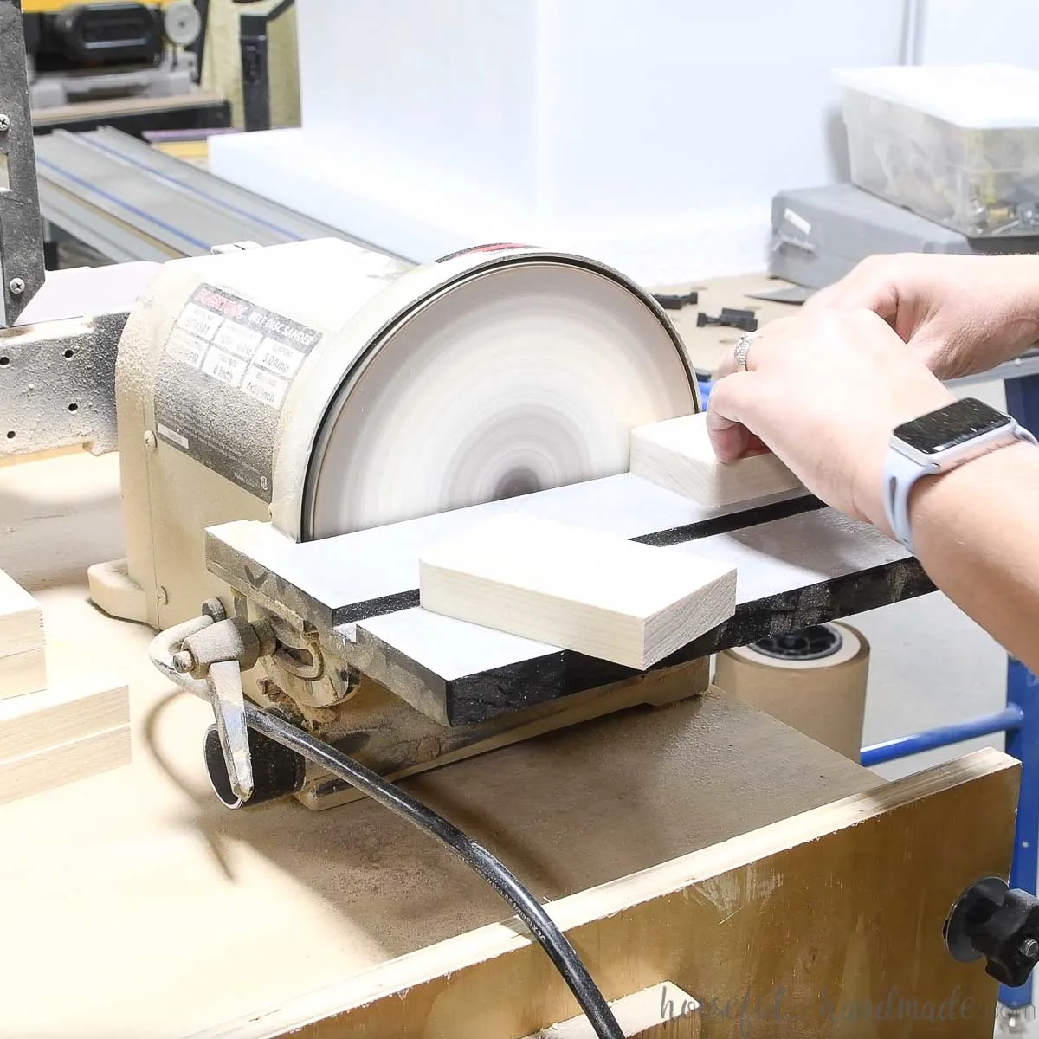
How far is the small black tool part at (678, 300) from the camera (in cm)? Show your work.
Opposite edges: (654, 298), (698, 295)
True span ≈ 3.7 cm
Span in the image = √((698 - 654)² + (298 - 295)²) = 44 px
Focal length ≈ 2750 px
Depth = focal length × true span / span in the image = 2750 × 3.7 / 44 = 231.2 cm
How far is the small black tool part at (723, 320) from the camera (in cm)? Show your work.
Opposite edges: (696, 316), (758, 321)
True span ≈ 4.8 cm
Span in the image = √((758 - 696)² + (321 - 316)²) = 62 px
Depth = focal length × true span / span in the image = 2750 × 4.8 / 62 = 212.9 cm
